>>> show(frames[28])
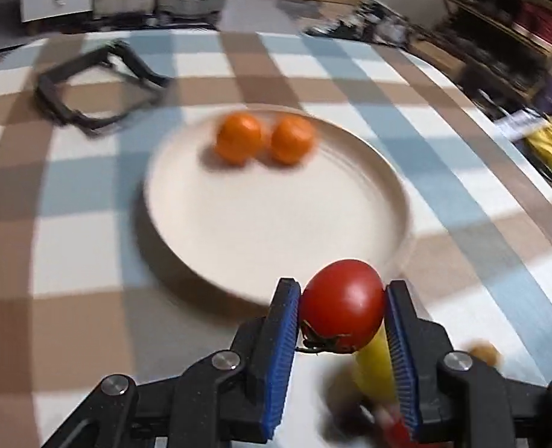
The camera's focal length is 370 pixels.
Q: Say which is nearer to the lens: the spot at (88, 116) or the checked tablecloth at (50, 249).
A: the checked tablecloth at (50, 249)
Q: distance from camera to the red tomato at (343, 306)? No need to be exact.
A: around 0.11 meters
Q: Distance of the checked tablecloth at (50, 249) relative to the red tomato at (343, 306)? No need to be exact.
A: around 0.25 meters
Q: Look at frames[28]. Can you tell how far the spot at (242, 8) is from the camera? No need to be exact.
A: around 2.06 meters
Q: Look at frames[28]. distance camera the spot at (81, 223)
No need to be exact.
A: around 0.28 meters
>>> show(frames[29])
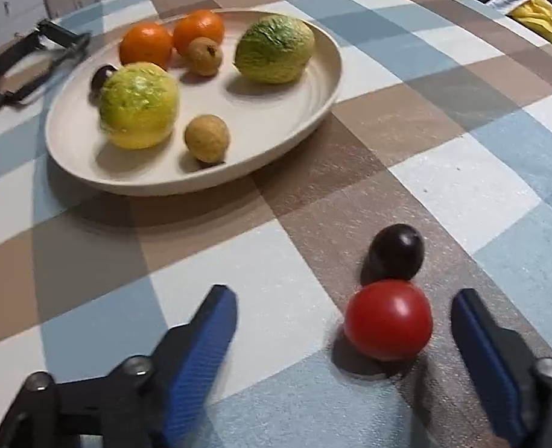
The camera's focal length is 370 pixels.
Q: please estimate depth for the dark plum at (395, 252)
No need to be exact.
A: around 0.16 meters
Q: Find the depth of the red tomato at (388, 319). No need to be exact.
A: around 0.13 meters
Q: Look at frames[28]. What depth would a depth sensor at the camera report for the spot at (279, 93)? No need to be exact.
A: around 0.46 meters
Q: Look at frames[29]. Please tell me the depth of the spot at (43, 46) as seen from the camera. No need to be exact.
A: around 0.39 meters
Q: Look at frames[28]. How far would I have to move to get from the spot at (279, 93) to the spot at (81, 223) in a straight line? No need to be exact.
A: around 0.30 meters
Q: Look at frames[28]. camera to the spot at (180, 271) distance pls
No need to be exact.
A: around 0.27 meters
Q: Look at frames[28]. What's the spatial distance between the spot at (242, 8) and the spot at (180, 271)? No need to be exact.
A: around 2.26 meters
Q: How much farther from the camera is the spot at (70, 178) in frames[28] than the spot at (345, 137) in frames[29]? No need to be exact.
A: 0.07 meters
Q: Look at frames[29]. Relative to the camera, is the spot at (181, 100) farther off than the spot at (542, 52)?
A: no
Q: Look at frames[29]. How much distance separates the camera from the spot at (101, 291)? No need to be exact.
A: around 0.18 meters
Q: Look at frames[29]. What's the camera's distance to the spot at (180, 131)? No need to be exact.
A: around 0.24 meters
